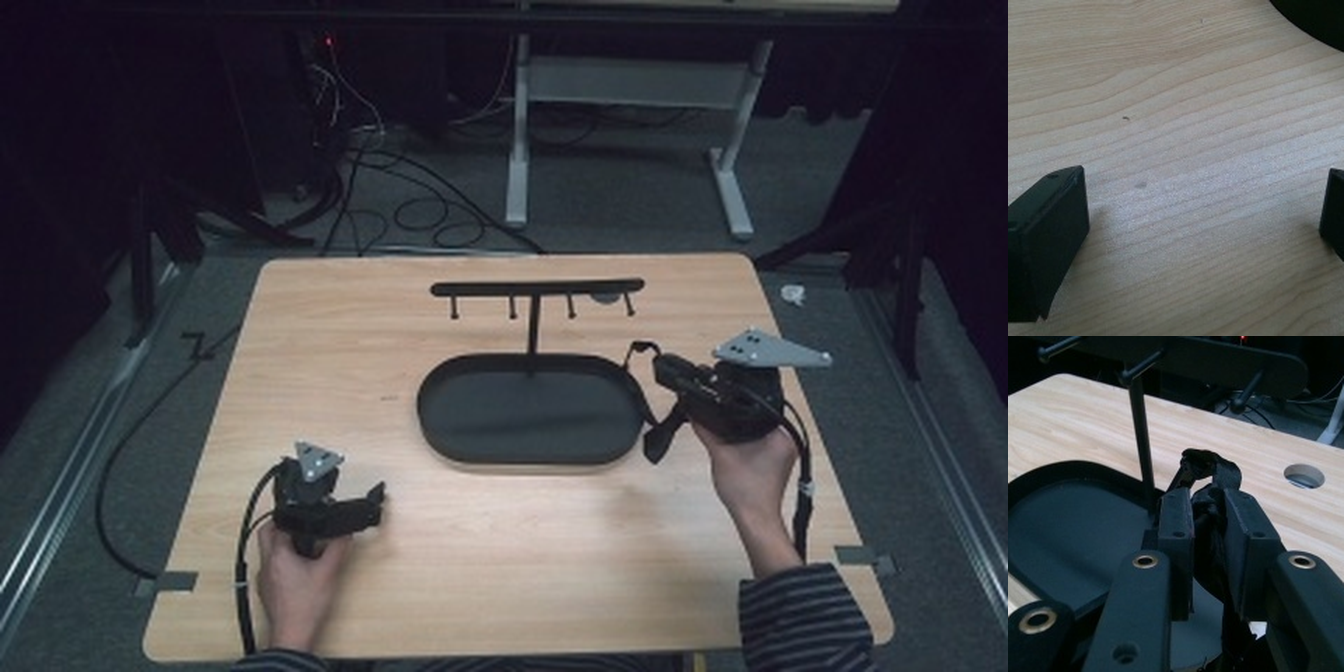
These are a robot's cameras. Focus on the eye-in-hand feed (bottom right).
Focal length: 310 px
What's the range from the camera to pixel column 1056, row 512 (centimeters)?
35.0 centimeters.
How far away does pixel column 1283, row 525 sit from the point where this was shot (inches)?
12.7 inches.
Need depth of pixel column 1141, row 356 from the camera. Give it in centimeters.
20.6 centimeters.
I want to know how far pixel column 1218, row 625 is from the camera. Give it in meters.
0.249 meters.
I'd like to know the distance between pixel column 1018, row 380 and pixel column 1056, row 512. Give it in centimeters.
108.6 centimeters.
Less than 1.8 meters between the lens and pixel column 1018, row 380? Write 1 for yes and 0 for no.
1
